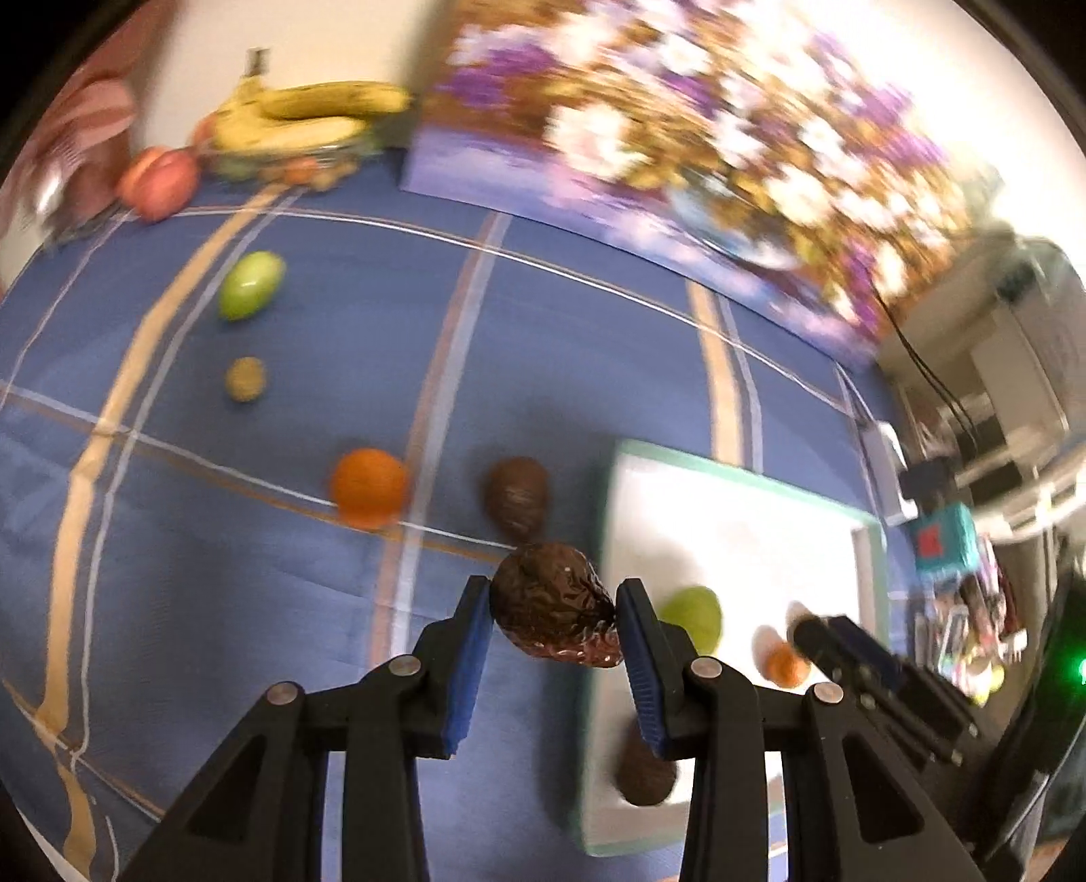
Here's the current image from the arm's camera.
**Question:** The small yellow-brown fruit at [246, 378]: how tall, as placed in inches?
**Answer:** 0.7 inches.

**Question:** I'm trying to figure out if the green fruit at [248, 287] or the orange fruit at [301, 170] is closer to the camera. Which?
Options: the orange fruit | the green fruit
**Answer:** the green fruit

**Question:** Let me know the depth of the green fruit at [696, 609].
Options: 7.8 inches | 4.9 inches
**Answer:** 7.8 inches

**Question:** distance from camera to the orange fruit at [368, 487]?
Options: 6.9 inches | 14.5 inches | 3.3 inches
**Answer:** 6.9 inches

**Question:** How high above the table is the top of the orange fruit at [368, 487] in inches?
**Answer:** 1.1 inches.

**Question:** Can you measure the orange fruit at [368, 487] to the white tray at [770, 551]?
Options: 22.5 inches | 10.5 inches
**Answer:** 10.5 inches

